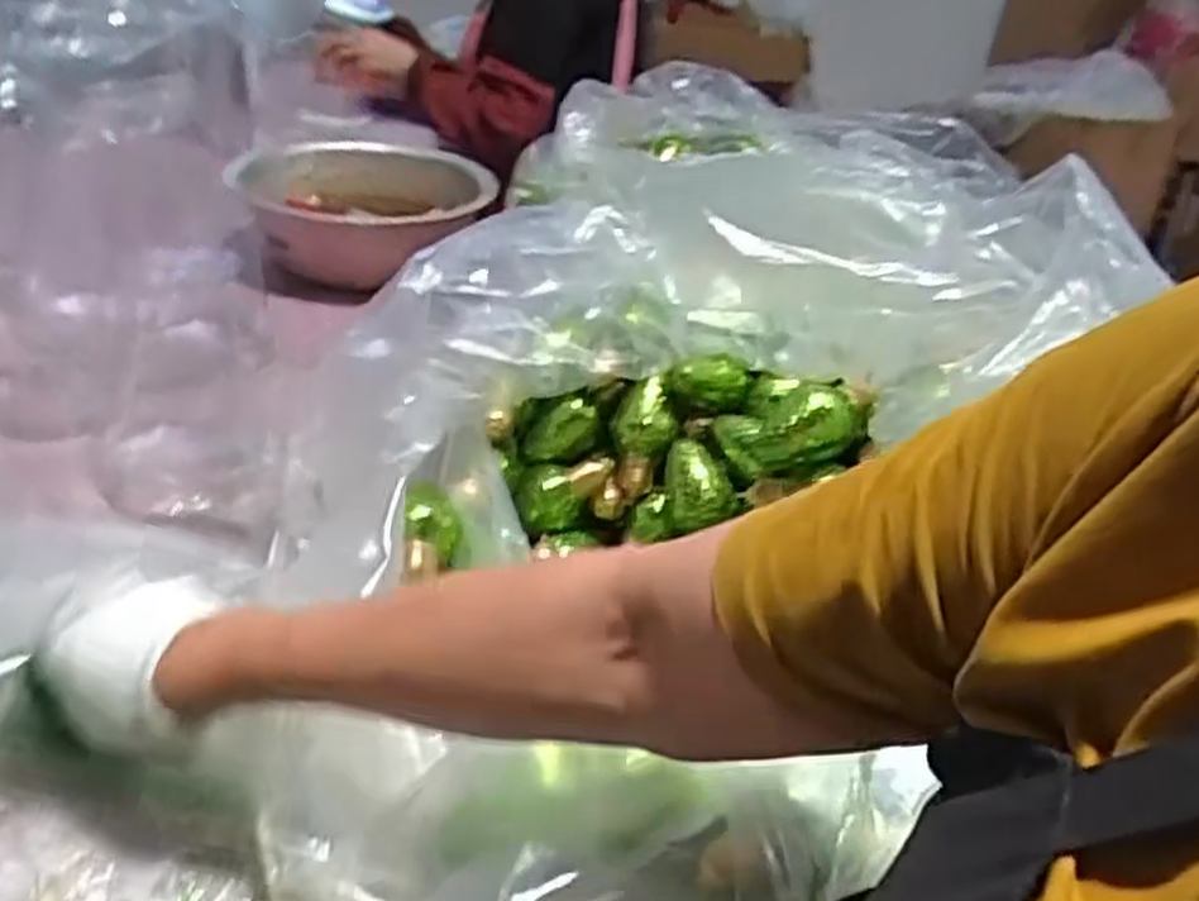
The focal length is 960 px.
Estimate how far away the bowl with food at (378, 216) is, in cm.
111.1
